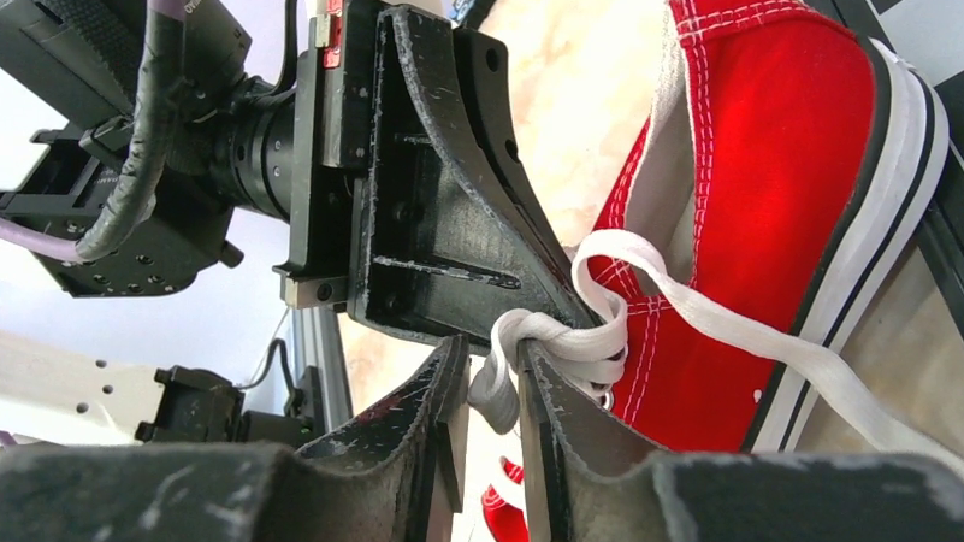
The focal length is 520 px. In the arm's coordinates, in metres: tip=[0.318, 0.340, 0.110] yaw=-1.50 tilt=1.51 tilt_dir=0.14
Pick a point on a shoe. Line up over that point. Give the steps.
Shoe: at (779, 177)
Where the gripper would land: (686, 418)
Gap right in the image ~ 0.077 m
Gap up in the image ~ 0.028 m
Image right, in the arm's axes = (cos(yaw), sin(yaw)) = (cos(-1.50), sin(-1.50)) = (0.071, -0.997)
Image up, in the arm's axes = (-sin(yaw), cos(yaw)) = (0.997, 0.071)
Move = gap right * image right + gap up * image up = 0.077 * (0.071, -0.997) + 0.028 * (0.997, 0.071) = (0.033, -0.075) m
Target = tip + move = (0.318, 0.340) + (0.033, -0.075) = (0.351, 0.265) m
Length of the move = sqrt(0.033**2 + (-0.075)**2) = 0.082 m
Lined up to begin with (within 0.02 m)? 0.082 >= 0.02, so no
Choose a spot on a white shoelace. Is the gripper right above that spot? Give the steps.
White shoelace: at (580, 348)
Where the gripper would land: (686, 418)
Gap right in the image ~ 0.021 m, ignoring height (the point only appears left of the landing spot because of the viewpoint)
Gap up in the image ~ -0.005 m, ignoring height (the point only appears above the landing spot because of the viewpoint)
Image right, in the arm's axes = (cos(yaw), sin(yaw)) = (cos(-1.50), sin(-1.50)) = (0.071, -0.997)
Image up, in the arm's axes = (-sin(yaw), cos(yaw)) = (0.997, 0.071)
Move = gap right * image right + gap up * image up = 0.021 * (0.071, -0.997) + (-0.005) * (0.997, 0.071) = (-0.003, -0.021) m
Target = tip + move = (0.318, 0.340) + (-0.003, -0.021) = (0.315, 0.319) m
Length of the move = sqrt((-0.003)**2 + (-0.021)**2) = 0.021 m
Lined up (within 0.02 m)? 0.021 >= 0.02, so no
